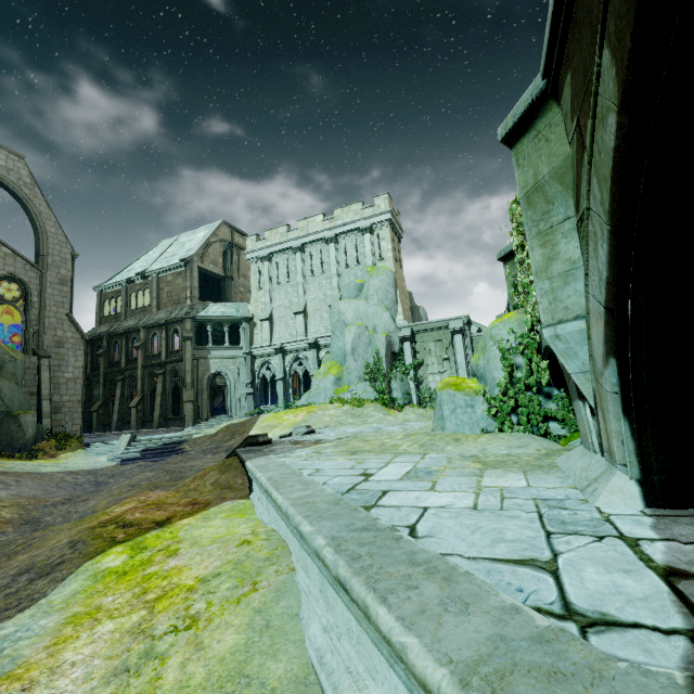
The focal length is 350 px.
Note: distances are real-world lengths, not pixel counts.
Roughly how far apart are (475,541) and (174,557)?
463 centimetres

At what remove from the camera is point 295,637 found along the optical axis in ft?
10.5

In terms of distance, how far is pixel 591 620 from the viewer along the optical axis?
5.72ft

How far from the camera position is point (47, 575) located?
18.4 feet

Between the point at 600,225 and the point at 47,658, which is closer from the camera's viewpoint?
the point at 600,225

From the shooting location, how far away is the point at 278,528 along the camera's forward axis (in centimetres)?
531

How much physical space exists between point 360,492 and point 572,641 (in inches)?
123

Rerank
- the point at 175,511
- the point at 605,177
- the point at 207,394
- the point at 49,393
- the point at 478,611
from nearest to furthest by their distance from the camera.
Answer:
the point at 478,611 < the point at 605,177 < the point at 175,511 < the point at 49,393 < the point at 207,394

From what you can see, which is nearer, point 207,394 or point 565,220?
point 565,220

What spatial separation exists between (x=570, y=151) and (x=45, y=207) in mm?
33369

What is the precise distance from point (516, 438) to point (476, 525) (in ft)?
14.7

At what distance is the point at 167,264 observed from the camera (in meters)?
32.5

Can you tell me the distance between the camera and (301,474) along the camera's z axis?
232 inches

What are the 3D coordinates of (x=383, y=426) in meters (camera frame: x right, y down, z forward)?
(1.58, 3.47, 15.10)

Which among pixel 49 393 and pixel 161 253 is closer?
pixel 49 393

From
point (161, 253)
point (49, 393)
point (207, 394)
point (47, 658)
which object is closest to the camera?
point (47, 658)

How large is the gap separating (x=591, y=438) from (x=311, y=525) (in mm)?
3670

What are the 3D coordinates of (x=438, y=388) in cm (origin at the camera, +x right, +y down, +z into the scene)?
(239, 109, 906)

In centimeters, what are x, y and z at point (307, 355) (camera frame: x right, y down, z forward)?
(-323, 66, 2836)

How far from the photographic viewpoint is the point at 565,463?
4945mm

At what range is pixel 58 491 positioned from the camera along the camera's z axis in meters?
13.1

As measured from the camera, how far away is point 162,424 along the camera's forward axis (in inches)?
1110

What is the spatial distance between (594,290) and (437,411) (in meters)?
6.36
